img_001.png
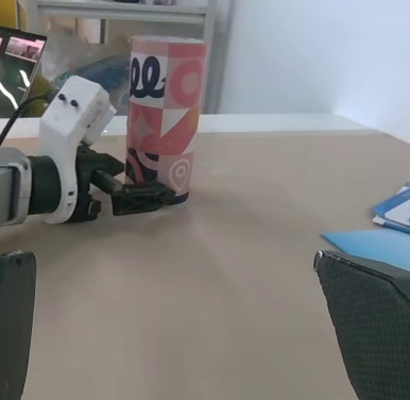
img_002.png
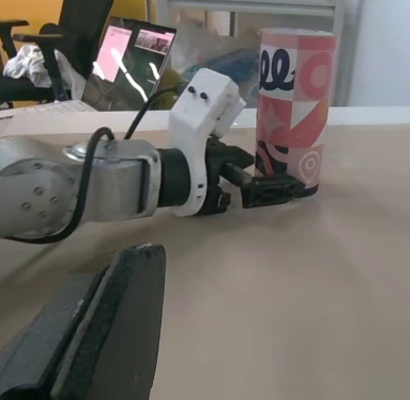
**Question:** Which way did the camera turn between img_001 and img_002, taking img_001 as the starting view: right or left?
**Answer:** Left.

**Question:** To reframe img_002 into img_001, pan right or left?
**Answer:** Right.

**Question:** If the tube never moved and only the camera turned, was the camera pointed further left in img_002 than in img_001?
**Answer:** Yes.

